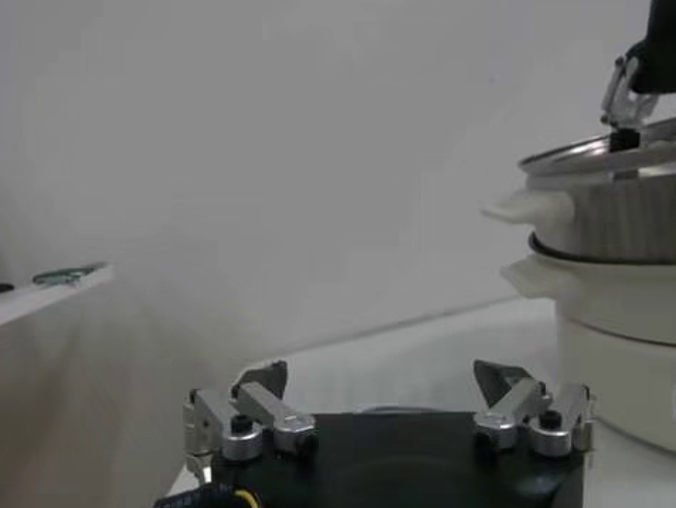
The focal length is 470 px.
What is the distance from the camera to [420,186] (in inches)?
27.07

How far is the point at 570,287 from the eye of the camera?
0.342m

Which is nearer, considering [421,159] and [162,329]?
[421,159]

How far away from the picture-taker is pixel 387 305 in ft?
2.378

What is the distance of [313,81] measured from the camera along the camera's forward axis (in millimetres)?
669

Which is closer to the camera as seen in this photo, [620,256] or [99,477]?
[620,256]

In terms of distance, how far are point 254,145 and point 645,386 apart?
1.856 feet

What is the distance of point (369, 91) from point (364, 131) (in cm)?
5.5

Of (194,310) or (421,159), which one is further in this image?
(194,310)

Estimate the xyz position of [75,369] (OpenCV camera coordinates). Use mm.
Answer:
(-429, 189, 774)

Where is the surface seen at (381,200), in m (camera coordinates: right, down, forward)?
(0.066, -0.079, 0.695)

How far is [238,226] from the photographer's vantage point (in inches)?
28.15

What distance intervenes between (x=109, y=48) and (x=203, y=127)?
0.169 meters

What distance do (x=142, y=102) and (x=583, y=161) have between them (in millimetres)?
609

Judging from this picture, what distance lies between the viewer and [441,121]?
0.668m

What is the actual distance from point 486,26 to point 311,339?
0.526 m

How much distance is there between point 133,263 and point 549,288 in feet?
2.015

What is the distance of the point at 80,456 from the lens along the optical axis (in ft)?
2.632

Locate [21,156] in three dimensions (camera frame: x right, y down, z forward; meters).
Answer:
(-0.474, -0.145, 0.715)

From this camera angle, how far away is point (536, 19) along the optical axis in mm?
633

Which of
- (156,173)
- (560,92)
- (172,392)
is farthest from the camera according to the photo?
(172,392)

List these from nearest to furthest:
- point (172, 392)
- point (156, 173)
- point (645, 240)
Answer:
point (645, 240)
point (156, 173)
point (172, 392)

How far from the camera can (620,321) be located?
1.041ft
